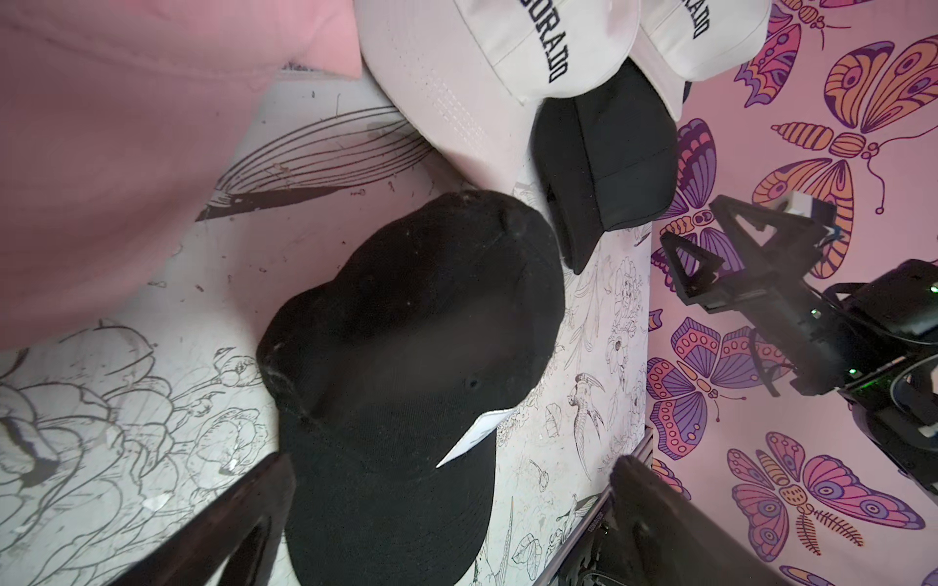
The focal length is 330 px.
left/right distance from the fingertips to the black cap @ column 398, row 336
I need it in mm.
21 mm to the left
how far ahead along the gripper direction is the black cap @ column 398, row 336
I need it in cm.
4.1 cm
